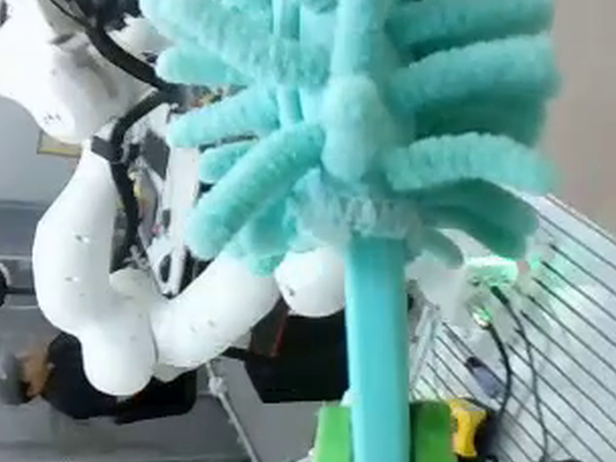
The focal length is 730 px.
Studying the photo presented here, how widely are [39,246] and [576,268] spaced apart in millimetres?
759

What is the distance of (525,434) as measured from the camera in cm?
105.3

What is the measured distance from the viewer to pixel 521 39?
0.347ft

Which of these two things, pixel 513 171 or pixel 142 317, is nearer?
pixel 513 171

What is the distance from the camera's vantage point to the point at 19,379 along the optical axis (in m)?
2.611

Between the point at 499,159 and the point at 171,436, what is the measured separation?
4.213m

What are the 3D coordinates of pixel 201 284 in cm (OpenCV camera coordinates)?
(-15.5, 7.7, 104.9)

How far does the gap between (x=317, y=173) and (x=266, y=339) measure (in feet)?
8.190

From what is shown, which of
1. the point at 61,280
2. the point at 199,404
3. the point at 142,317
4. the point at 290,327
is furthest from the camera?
the point at 199,404

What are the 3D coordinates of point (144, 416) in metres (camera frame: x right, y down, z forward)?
(-0.696, 0.773, 2.963)

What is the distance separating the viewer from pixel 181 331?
1.052 m

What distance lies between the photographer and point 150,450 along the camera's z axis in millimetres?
3942

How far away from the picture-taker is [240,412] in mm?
4091

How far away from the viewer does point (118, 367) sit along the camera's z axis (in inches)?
40.62

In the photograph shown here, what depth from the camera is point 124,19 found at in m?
0.760

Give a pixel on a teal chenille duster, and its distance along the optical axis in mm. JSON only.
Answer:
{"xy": [361, 1], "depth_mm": 100}

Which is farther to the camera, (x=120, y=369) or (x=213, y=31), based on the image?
(x=120, y=369)

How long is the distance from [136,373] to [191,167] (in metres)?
1.521
